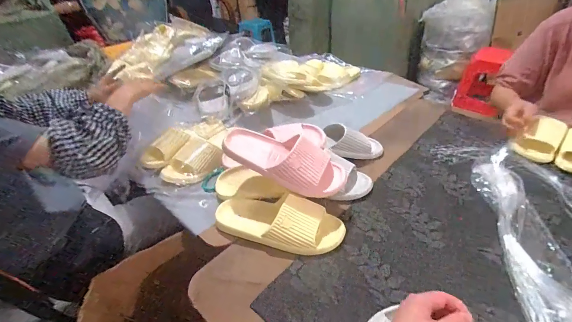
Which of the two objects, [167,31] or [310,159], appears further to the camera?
[167,31]

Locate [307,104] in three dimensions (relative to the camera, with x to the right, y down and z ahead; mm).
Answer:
(73, -195, 1038)

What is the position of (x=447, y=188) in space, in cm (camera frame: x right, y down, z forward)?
(37.6, 6.4, 69.6)

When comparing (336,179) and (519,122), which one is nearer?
(336,179)

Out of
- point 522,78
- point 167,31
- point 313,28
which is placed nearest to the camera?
point 522,78

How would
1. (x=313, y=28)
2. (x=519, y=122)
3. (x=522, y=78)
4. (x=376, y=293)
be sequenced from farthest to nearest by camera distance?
1. (x=313, y=28)
2. (x=522, y=78)
3. (x=519, y=122)
4. (x=376, y=293)

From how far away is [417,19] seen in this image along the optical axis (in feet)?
7.274

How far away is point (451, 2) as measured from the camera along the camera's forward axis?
7.706 feet

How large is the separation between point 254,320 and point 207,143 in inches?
16.06

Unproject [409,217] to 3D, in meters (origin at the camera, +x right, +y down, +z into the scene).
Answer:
(0.259, 0.119, 0.630)

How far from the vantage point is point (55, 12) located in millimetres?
1684

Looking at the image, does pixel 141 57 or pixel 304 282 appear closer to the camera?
pixel 304 282

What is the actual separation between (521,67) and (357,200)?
759mm

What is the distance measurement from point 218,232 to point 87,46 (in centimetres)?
101.9

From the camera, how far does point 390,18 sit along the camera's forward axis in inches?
77.52

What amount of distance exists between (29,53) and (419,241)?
4.959 ft

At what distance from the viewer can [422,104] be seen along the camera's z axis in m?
1.028

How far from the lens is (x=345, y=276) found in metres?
0.528

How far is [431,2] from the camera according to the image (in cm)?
225.5

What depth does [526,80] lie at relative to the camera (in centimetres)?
94.6

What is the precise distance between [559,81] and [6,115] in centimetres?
155.6

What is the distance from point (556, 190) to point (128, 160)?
3.353ft

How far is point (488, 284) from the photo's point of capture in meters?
0.512
